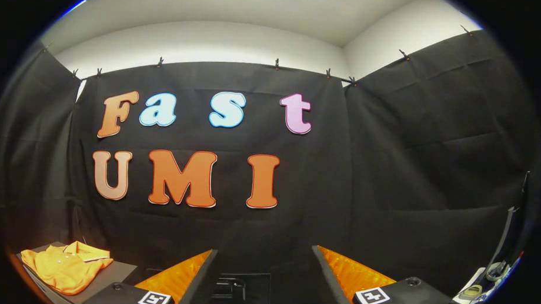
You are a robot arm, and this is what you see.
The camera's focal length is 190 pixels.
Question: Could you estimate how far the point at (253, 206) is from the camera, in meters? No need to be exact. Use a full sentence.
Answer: The camera is separated from the point at (253, 206) by 0.92 m.

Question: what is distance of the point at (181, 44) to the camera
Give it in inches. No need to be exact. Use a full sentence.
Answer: The point at (181, 44) appears at a camera distance of 47 in.

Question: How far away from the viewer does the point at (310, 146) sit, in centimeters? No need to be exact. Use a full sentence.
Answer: Along the camera's viewing axis, the point at (310, 146) is 108 cm out.

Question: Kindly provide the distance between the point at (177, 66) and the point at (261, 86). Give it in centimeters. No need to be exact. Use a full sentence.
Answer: From the point at (177, 66) to the point at (261, 86) it is 59 cm.

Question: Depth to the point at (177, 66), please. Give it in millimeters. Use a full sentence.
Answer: The point at (177, 66) has a depth from the camera of 1016 mm.

